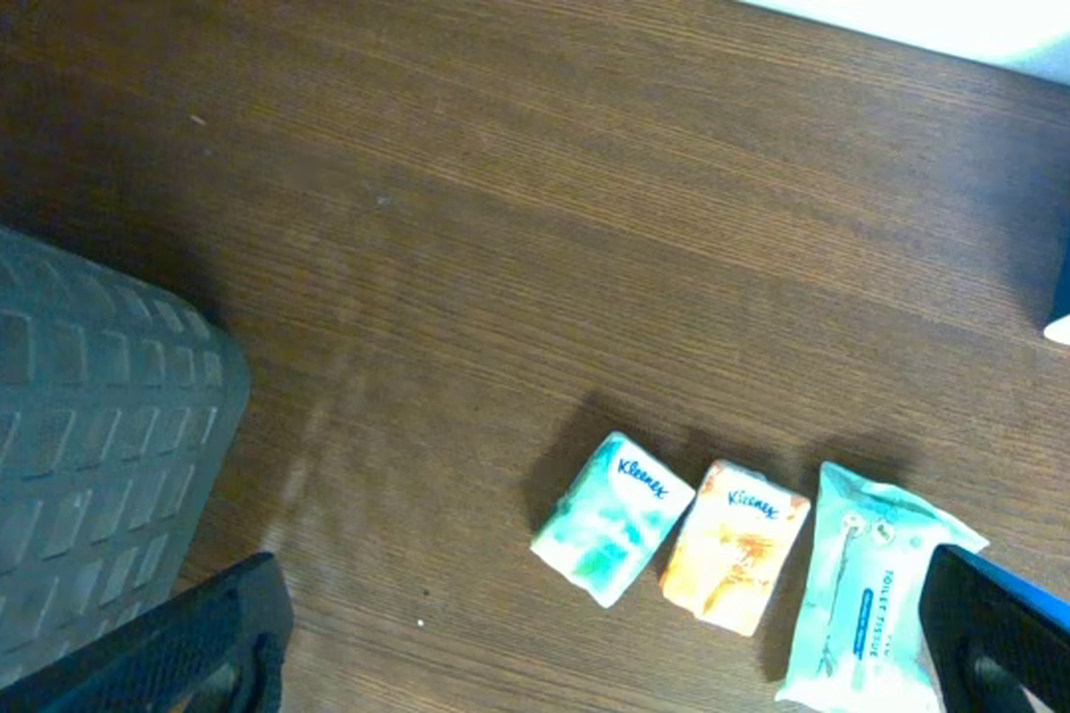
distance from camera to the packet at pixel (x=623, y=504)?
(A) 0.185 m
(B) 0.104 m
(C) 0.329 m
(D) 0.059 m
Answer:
C
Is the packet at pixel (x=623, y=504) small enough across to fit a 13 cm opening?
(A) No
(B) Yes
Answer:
B
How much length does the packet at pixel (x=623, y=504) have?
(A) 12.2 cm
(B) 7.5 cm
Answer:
B
